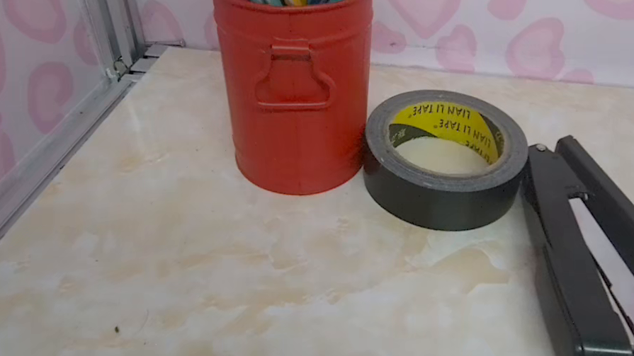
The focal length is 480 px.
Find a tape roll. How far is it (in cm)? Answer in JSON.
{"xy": [443, 202], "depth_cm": 27.6}
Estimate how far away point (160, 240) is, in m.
0.271
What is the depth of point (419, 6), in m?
0.449
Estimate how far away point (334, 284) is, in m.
0.256
